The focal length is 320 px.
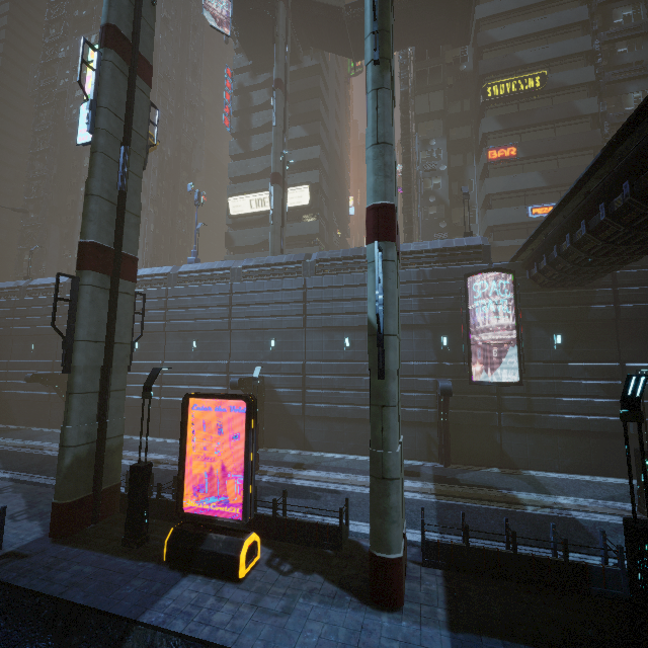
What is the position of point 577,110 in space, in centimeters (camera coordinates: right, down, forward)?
(2196, -1845, 2805)

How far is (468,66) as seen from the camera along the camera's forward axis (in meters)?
34.3

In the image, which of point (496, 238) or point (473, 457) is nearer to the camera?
point (473, 457)

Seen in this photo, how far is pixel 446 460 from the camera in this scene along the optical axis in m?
18.5

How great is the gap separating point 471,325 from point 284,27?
32.2m

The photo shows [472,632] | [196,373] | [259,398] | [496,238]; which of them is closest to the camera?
[472,632]

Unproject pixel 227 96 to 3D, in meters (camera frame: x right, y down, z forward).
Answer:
(-11.90, -27.97, 39.88)

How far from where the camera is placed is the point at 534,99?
29.4 meters

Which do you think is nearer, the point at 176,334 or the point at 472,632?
the point at 472,632

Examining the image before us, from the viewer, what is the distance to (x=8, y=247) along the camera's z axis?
62031mm

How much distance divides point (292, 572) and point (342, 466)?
972 centimetres

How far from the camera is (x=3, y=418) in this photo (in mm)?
30500

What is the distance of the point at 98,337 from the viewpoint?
39.1 ft

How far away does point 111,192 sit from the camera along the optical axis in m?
12.6

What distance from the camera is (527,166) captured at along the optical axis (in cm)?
2903

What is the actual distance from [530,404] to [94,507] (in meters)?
21.0

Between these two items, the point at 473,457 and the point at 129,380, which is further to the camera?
the point at 129,380

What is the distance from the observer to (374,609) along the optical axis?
7.78 m

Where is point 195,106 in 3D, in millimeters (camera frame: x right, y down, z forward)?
(-24151, -40952, 61094)

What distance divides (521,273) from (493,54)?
1032 inches

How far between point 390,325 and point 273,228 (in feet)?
70.3

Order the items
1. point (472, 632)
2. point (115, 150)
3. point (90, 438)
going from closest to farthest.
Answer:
point (472, 632)
point (90, 438)
point (115, 150)

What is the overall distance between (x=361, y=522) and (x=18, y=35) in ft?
344
